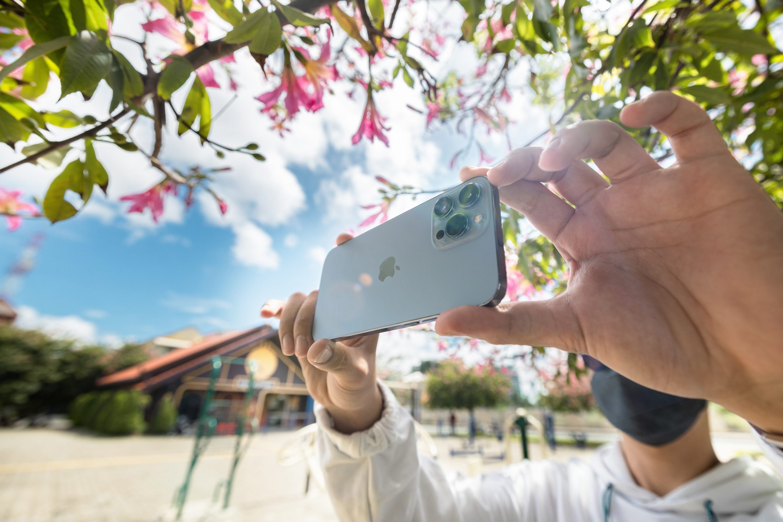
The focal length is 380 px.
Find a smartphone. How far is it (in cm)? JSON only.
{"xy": [416, 265], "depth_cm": 24.4}
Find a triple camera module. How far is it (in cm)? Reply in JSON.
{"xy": [459, 214], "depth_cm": 22.8}
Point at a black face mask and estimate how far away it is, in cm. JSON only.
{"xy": [642, 408], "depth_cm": 40.0}
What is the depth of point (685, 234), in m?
0.21
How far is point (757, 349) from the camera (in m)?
0.20
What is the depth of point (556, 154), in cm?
20.1
